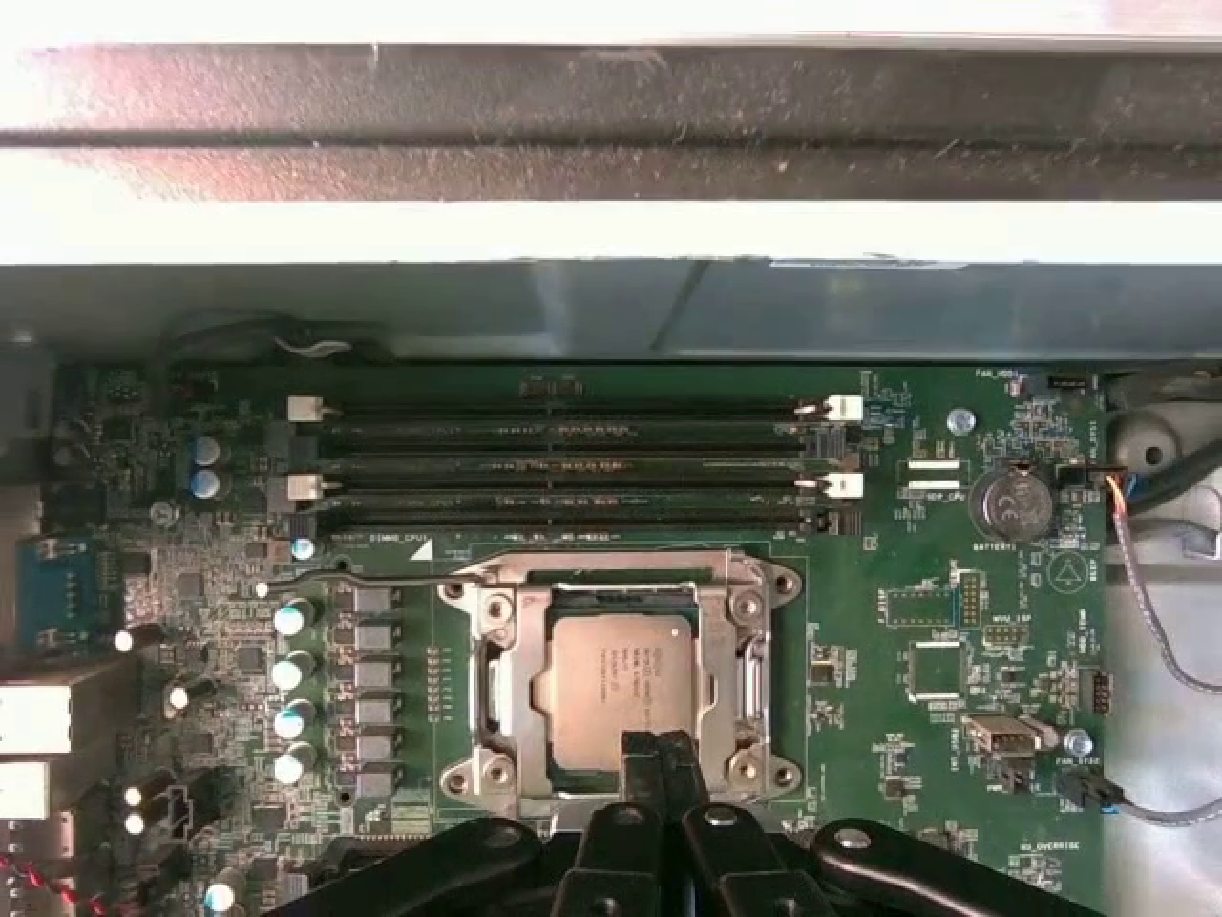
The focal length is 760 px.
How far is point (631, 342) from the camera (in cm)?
18.9
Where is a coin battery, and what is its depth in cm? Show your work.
Pixel: (1009, 505)
Endpoints: (969, 503), (1053, 503)
Span in pixels = 1053 − 969 = 84 px
Real span ≈ 2.3 cm
Depth = focal length × real span ÷ span in pixels = 760 × 2.3 ÷ 84 = 20.8 cm
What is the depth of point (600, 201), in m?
0.067
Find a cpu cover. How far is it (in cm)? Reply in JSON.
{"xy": [503, 673], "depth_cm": 20.8}
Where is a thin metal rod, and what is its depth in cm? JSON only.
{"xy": [403, 581], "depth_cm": 19.4}
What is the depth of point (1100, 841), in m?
0.222
